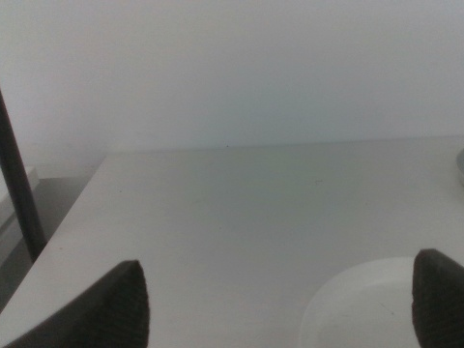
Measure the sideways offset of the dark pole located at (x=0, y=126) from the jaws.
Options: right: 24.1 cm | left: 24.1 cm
left: 24.1 cm
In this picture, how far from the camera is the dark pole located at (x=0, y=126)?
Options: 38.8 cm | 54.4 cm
38.8 cm
